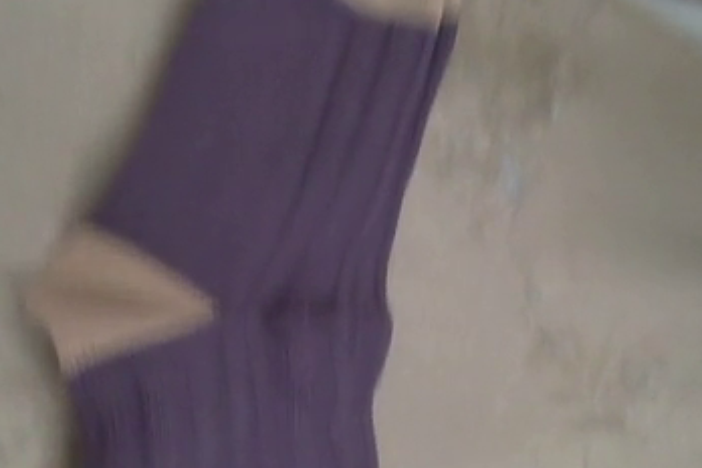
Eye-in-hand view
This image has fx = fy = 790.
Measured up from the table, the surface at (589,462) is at 0 in.
